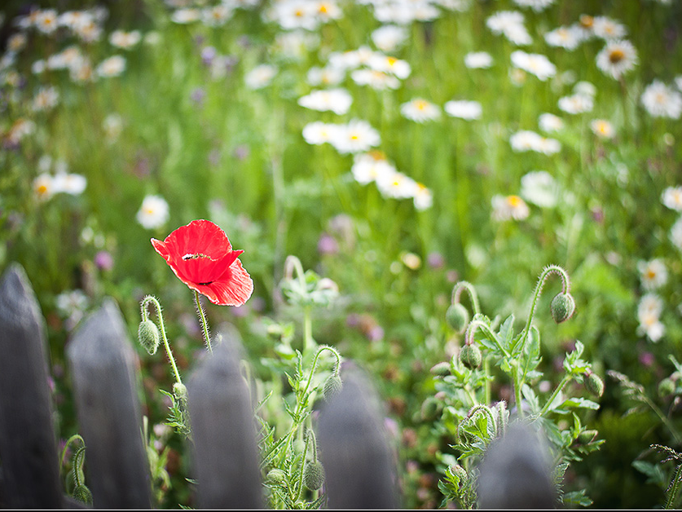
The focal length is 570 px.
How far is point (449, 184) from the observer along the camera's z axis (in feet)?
7.97

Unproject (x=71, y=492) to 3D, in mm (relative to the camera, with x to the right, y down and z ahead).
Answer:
(-517, 453, 1108)

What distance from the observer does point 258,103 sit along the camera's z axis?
2.63 metres

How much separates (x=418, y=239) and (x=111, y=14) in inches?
81.9

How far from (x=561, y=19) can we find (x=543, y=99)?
44cm

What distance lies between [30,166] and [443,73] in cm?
189

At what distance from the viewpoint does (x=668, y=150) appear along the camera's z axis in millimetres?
2377

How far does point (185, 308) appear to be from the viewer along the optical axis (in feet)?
6.77

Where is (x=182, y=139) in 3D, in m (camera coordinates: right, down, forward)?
(-0.73, -0.54, 2.64)

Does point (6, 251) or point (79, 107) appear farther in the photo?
point (79, 107)

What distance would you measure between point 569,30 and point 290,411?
2333mm

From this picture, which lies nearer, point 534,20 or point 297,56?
point 297,56

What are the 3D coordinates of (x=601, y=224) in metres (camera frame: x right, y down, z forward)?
(0.96, -0.12, 2.05)

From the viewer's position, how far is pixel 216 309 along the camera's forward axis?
6.73 ft

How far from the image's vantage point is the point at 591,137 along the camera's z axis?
2191 mm

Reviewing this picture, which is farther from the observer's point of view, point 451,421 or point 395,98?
point 395,98

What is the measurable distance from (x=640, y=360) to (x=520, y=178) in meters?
0.91

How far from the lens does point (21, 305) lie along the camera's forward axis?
34.5 inches

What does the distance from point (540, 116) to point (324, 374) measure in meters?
1.81

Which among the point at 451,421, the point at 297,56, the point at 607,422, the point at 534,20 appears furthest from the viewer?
the point at 534,20

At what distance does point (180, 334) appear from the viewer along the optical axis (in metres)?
1.96

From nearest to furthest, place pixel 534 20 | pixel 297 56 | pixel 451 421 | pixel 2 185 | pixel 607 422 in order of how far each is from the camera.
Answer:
pixel 451 421 → pixel 607 422 → pixel 2 185 → pixel 297 56 → pixel 534 20

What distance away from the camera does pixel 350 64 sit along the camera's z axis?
2.20m
